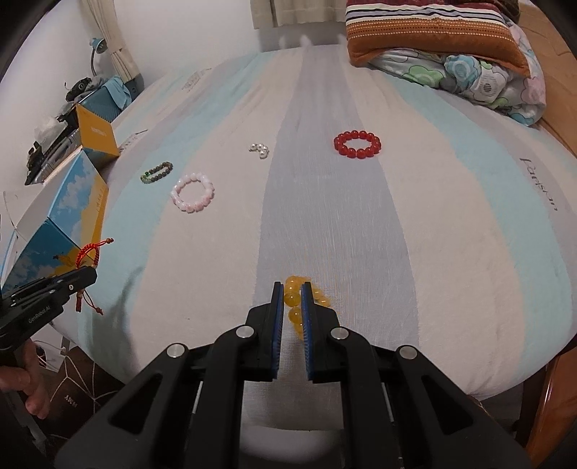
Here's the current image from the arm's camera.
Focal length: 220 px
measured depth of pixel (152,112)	67.1 cm
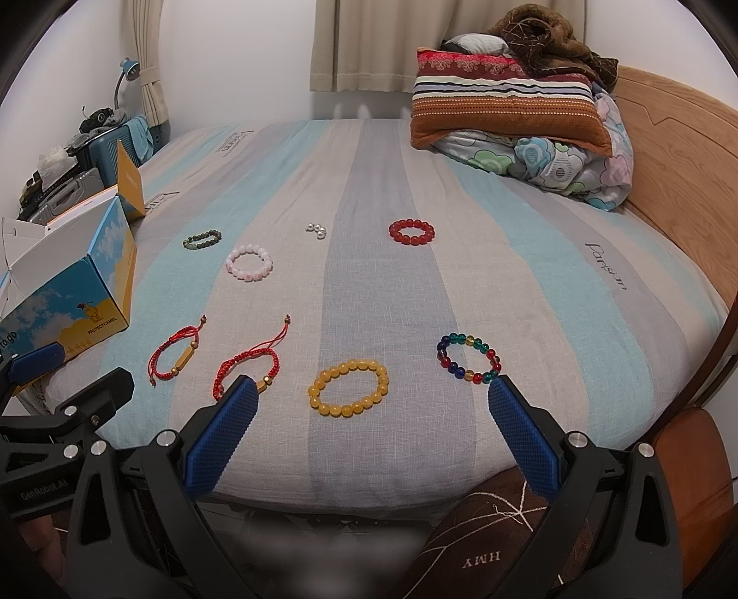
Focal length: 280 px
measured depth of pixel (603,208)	66.3 cm
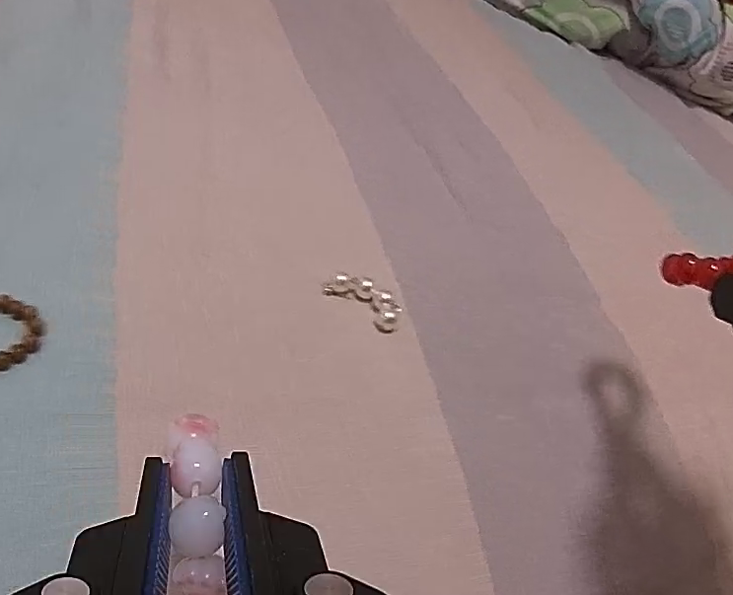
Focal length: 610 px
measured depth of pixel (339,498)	24.5 cm
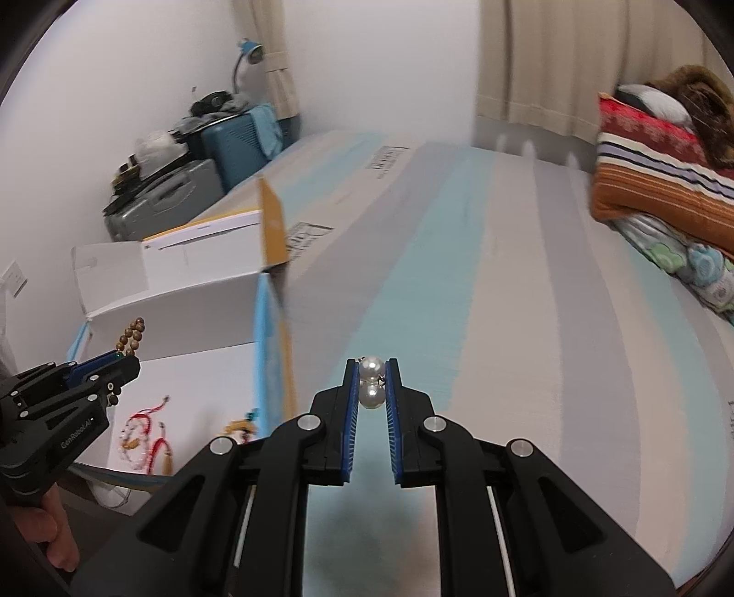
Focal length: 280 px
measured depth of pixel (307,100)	107.2 cm
